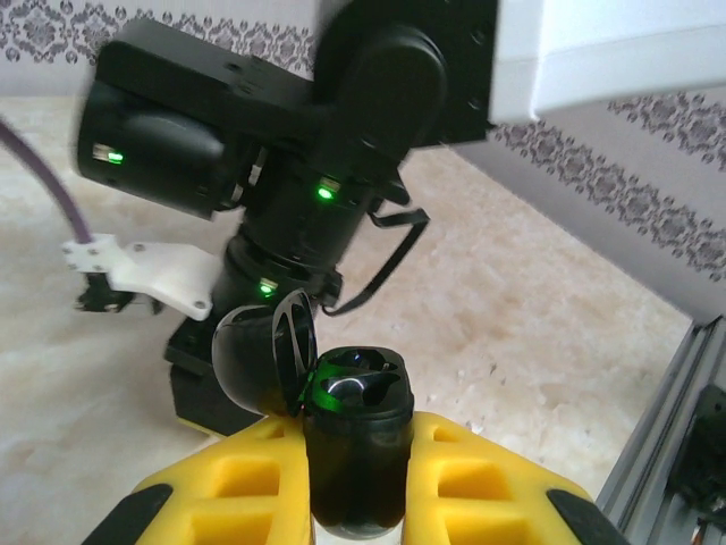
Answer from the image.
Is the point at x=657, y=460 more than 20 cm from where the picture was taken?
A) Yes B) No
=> A
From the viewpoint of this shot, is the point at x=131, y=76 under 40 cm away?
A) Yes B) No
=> A
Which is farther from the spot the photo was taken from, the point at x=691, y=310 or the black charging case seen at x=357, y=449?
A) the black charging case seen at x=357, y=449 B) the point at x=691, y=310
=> B
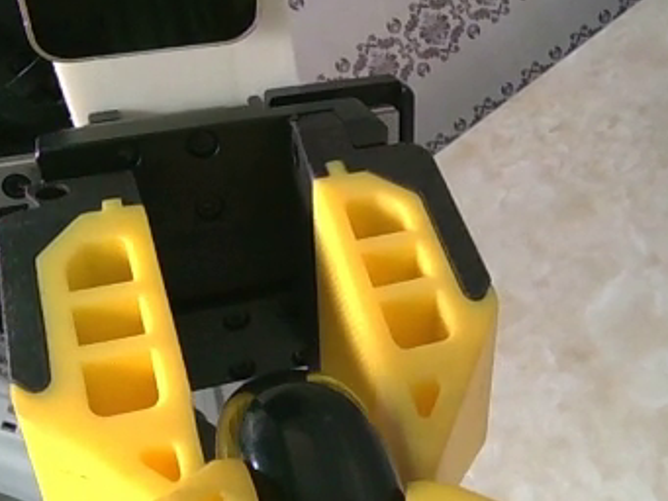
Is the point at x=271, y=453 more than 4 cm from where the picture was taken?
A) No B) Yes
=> B
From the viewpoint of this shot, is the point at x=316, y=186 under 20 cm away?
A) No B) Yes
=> B
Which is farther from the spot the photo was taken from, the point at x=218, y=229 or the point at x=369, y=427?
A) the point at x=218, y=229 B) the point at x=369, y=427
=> A
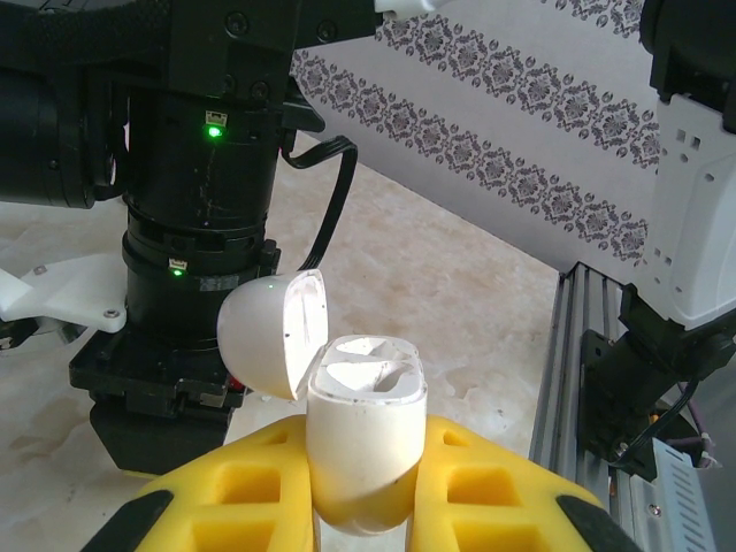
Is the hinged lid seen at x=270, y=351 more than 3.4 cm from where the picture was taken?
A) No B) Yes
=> B
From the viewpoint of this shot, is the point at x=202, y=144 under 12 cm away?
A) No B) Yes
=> A
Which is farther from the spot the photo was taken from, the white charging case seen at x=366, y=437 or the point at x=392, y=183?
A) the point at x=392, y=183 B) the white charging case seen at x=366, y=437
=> A
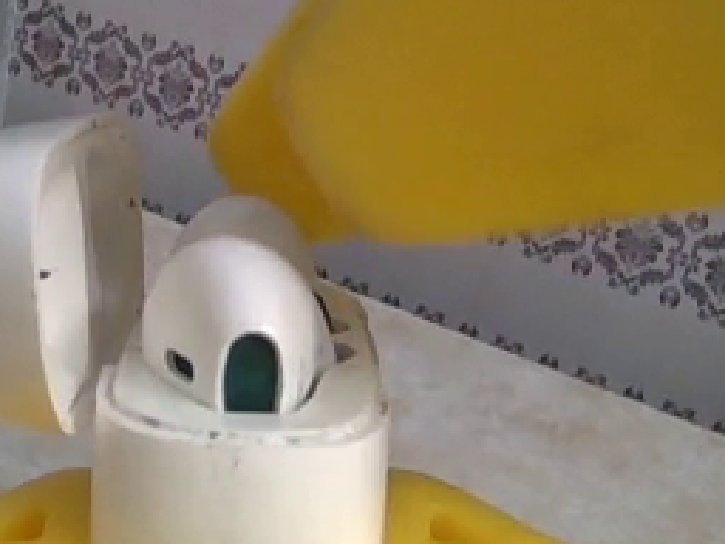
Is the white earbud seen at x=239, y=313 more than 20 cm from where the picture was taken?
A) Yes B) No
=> B
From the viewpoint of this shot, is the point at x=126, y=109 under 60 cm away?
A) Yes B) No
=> B
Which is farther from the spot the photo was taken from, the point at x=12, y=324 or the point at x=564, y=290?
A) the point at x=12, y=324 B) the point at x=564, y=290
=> B
